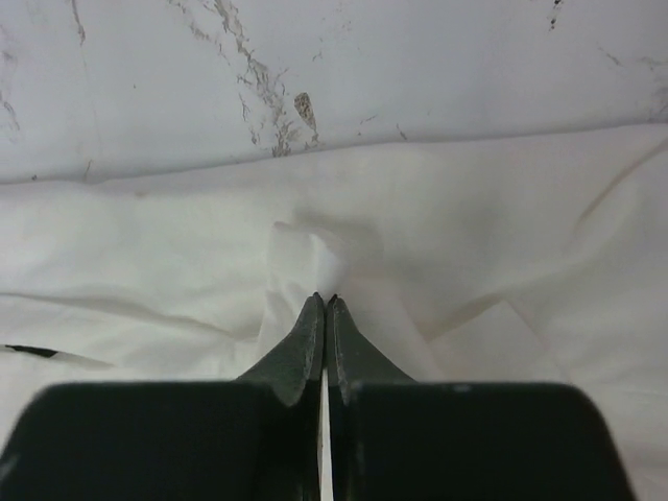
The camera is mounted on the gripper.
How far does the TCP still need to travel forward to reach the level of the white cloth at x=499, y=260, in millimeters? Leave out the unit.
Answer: 12
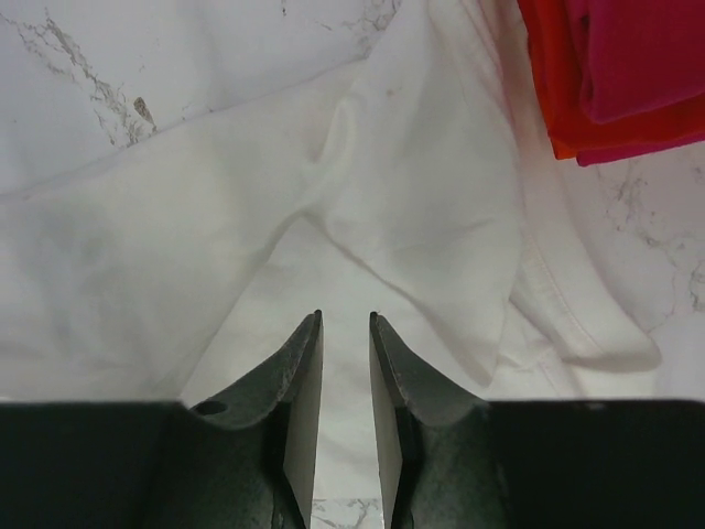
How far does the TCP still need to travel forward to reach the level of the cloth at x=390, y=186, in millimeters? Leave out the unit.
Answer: 81
